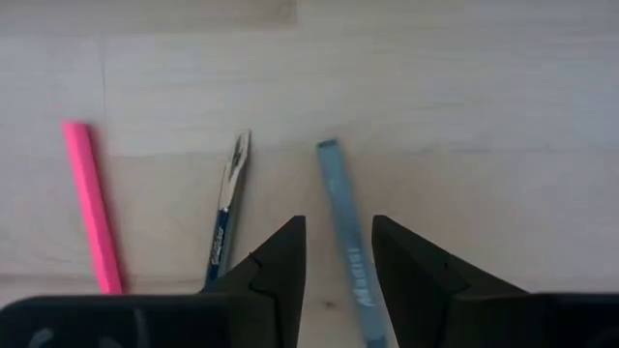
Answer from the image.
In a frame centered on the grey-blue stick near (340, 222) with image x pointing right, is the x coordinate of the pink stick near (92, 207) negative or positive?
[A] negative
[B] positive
A
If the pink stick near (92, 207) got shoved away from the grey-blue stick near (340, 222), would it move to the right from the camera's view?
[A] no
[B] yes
A
